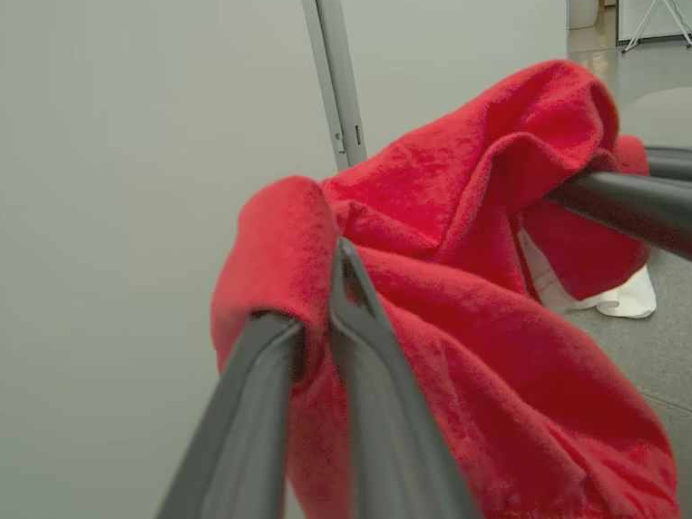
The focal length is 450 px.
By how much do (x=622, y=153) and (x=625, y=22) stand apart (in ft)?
13.622

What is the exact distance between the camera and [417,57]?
2.822 feet

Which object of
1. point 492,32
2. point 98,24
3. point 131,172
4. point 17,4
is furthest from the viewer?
point 492,32

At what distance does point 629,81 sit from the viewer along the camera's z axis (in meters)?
2.759

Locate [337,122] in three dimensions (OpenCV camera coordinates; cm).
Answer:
(-1.2, -23.8, 75.1)

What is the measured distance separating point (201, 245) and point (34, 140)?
0.245m

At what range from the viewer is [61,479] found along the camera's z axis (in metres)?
0.529

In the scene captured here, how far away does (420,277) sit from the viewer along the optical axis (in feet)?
0.391

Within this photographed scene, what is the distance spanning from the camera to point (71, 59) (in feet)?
1.398

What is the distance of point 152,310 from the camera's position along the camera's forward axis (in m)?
0.571

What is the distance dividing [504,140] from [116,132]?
484 millimetres

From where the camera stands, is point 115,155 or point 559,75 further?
point 115,155

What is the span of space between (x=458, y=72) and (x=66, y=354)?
912 millimetres

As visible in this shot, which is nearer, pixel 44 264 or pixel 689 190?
pixel 689 190

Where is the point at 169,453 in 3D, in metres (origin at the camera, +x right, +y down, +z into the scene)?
(-0.256, 0.283, 0.639)

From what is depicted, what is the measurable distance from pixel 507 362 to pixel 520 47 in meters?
1.246

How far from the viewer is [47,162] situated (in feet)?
1.434

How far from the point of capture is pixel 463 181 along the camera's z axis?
0.440 ft

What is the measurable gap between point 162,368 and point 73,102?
362mm

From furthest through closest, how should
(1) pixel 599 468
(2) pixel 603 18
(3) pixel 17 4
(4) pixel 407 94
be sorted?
(2) pixel 603 18 > (4) pixel 407 94 > (3) pixel 17 4 > (1) pixel 599 468

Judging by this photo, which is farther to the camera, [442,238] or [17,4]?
[17,4]

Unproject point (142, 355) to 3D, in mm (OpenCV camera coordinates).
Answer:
(-270, 128, 576)

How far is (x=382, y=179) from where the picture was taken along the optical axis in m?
0.135
